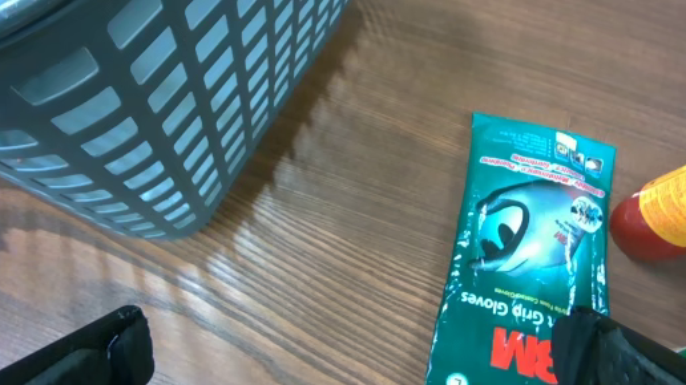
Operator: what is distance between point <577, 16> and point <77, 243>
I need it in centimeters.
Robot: Straight line: 58.3 cm.
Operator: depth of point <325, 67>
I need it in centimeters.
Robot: Roughly 45.4 cm from the viewpoint.
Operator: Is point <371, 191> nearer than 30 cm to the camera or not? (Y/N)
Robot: N.
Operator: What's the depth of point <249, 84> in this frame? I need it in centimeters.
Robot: Its depth is about 29.0 cm.
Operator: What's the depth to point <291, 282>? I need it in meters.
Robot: 0.360 m or so.
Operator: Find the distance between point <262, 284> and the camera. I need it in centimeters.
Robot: That's 35.9 cm.
